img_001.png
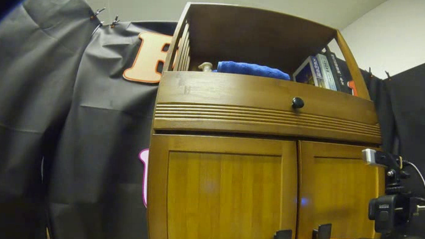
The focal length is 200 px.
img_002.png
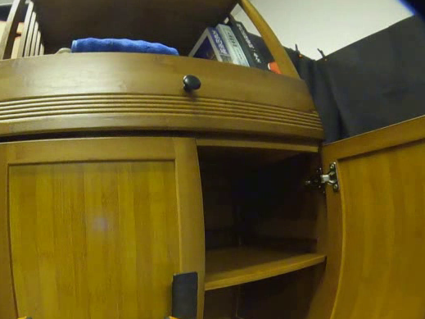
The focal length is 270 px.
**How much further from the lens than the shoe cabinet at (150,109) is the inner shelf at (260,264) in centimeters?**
8.0 cm.

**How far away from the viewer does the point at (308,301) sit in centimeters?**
44.3 cm.

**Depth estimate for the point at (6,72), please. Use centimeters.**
25.6 cm.

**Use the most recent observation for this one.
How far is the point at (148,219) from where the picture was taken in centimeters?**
28.4 cm.

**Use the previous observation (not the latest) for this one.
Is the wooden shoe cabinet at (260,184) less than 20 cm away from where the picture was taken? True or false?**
False.

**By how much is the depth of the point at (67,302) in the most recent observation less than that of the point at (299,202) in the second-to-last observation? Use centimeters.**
8.9 cm.

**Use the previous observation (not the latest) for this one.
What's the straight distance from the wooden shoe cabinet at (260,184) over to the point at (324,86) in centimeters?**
47.5 cm.

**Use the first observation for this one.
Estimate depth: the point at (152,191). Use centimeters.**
28.4 cm.

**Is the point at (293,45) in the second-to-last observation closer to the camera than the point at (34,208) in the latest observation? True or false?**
False.

